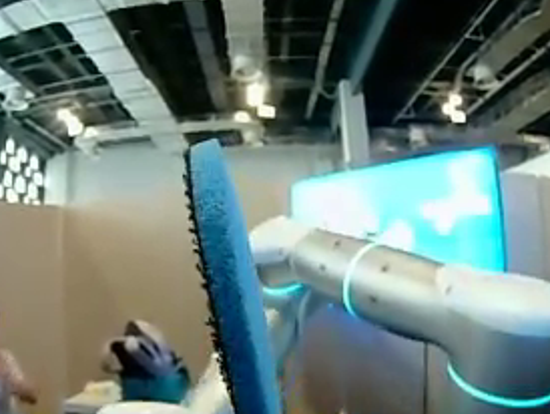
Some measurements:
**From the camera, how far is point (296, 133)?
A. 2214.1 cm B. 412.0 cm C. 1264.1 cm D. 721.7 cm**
D

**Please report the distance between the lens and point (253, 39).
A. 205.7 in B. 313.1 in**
A

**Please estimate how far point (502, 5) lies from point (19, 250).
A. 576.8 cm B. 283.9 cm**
A

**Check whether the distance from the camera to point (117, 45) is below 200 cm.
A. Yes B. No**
B

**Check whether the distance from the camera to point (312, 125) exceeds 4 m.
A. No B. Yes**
B

